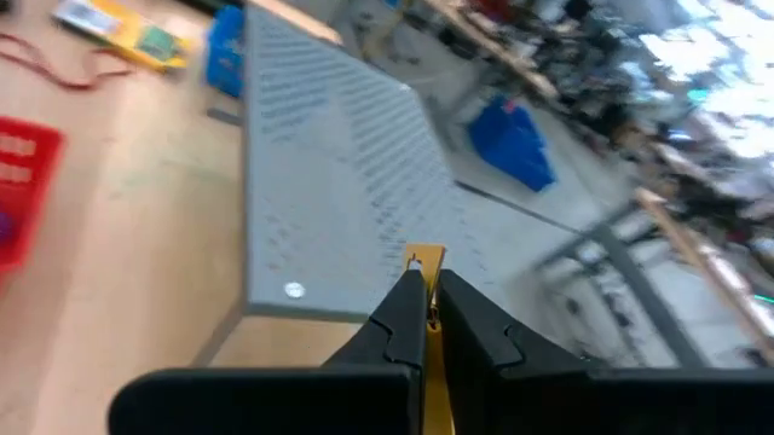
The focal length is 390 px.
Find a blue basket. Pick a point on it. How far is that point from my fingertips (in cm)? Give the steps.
Where the fingertips would meet: at (426, 285), depth ≈ 10.9 cm
Blue basket: at (509, 144), depth ≈ 329.4 cm
Forward = object depth - fingertip depth = 329.4 - 10.9 = 318.5 cm
Right of the fingertips ≈ 100.8 cm
Down from the fingertips ≈ -64.9 cm
Distance = √(forward² + right² + down²) = √(318.5² + 100.8² + (-64.9)²) = 340.3 cm
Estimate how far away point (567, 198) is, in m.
4.21
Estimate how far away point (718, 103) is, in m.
3.85
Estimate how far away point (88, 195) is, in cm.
31.5
